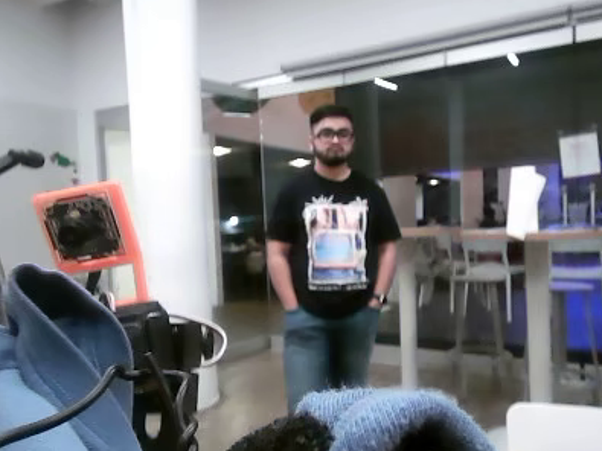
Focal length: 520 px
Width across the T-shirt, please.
0.40 m.
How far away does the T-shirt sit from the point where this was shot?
1.71 m.
